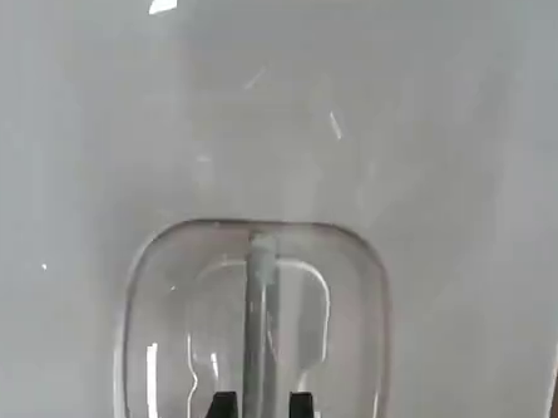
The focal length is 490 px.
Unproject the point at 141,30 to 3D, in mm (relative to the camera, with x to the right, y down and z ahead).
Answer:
(-38, -49, 139)

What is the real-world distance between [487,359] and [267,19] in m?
0.14

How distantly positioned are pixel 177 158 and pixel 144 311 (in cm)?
5.0

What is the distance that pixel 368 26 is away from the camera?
14.4cm

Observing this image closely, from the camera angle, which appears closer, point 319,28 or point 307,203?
point 319,28

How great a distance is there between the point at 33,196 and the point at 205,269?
0.194ft

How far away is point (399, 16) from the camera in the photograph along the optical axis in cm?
14.5

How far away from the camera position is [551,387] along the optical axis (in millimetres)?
178

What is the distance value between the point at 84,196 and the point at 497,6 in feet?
0.47

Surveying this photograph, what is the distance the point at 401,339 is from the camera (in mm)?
163

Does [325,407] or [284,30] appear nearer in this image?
[284,30]

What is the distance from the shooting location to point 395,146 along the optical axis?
15.5 centimetres

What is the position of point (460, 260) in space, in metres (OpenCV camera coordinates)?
(0.061, 0.017, 0.161)

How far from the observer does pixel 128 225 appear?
0.536 feet

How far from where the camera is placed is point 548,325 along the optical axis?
17.1 cm

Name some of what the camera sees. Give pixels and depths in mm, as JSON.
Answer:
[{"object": "lid", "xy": [430, 166], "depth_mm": 155}]

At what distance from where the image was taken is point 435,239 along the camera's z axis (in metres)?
0.16
